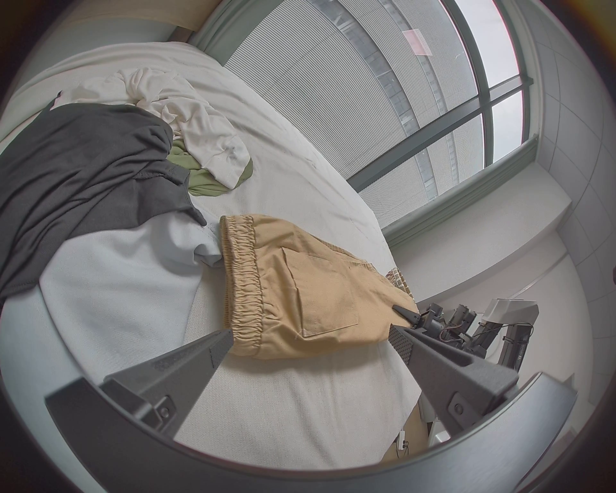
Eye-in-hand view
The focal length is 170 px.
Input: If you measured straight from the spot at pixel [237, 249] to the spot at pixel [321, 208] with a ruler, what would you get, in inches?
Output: 14.5 in
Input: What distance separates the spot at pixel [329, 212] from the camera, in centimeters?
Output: 52.9 cm
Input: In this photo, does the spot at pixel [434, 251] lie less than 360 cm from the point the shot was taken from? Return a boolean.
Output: true
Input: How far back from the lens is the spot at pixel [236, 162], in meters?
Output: 0.259 m
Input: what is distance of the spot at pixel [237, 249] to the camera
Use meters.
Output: 0.166 m
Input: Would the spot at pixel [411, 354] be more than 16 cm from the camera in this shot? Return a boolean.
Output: false
